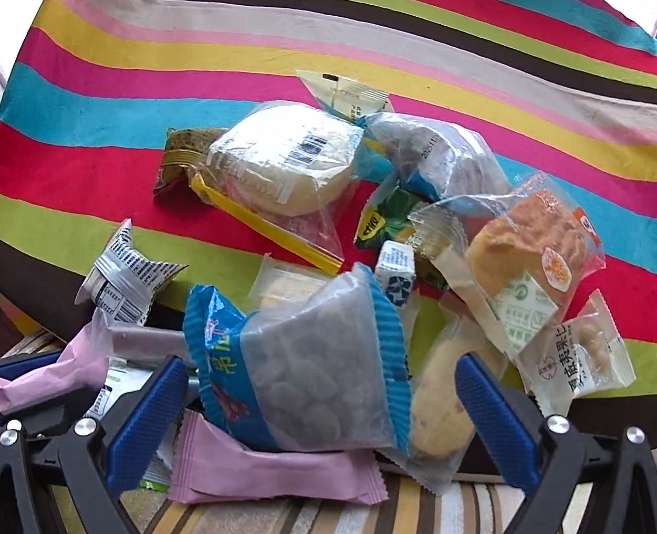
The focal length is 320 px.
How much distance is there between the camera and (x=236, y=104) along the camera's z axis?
0.766 ft

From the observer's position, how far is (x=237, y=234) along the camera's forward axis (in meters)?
0.181

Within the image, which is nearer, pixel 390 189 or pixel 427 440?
pixel 427 440

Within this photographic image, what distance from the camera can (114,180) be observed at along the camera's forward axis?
200 mm

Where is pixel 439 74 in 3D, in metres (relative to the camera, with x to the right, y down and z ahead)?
(0.109, -0.188, 0.264)

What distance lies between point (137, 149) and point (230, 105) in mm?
84

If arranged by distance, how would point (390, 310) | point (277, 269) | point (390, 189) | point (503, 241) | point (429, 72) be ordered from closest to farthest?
point (390, 310) < point (503, 241) < point (277, 269) < point (390, 189) < point (429, 72)

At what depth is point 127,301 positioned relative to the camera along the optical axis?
0.138 metres

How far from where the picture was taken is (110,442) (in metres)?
0.059

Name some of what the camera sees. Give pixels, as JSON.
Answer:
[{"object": "clear bag", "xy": [282, 163]}]

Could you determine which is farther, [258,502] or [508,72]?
[508,72]

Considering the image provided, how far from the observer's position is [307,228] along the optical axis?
0.502 ft

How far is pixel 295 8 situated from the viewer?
0.946ft

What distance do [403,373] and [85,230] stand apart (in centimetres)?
22.0

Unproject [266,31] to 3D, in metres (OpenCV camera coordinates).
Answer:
(-0.065, -0.254, 0.276)

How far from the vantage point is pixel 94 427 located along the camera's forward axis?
2.36 inches

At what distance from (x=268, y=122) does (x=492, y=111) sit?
0.212m

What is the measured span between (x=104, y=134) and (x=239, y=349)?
260mm
